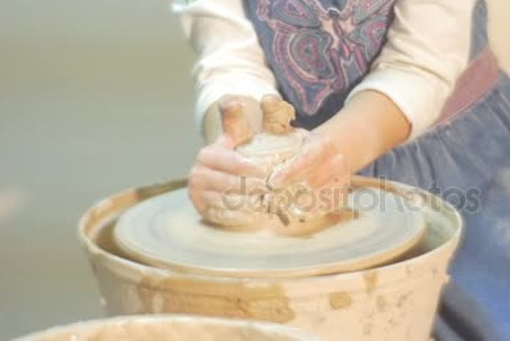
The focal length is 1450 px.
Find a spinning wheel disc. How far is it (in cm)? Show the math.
Pixel: (270, 252)
Edge pixels: (117, 241), (422, 233)
Size in pixels = √((422 − 117)² + (241 − 233)²) = 305 px
Real size ≈ 28.9 cm
Distance = focal length × real size ÷ size in pixels = 1450 × 28.9 ÷ 305 = 137.4 cm
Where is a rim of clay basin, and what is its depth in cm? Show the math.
Pixel: (351, 277)
Edge pixels: (80, 240), (456, 245)
Size in pixels = √((456 − 80)² + (245 − 240)²) = 376 px
Real size ≈ 33.9 cm
Distance = focal length × real size ÷ size in pixels = 1450 × 33.9 ÷ 376 = 130.7 cm
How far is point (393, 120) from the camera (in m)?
1.677
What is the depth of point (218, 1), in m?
1.829
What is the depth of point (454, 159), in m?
1.755
